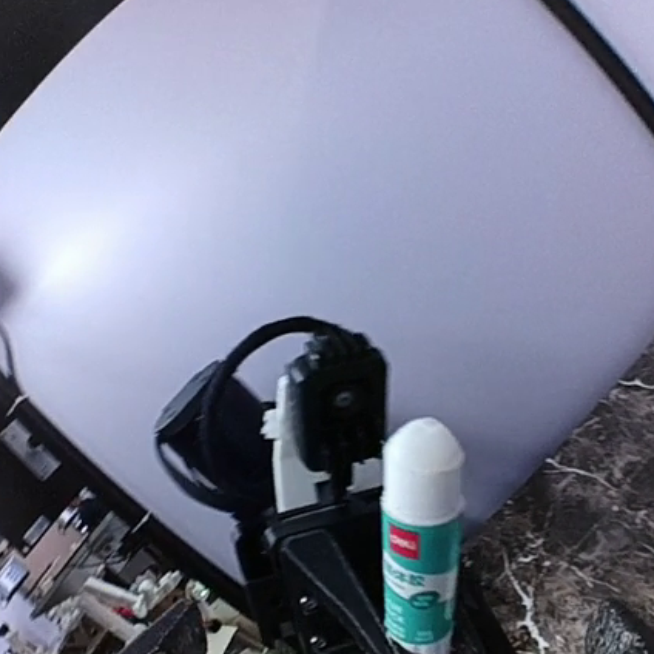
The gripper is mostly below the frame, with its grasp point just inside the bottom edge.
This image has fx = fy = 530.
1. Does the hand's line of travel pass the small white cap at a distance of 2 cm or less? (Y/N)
Y
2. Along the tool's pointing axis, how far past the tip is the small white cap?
5.6 cm
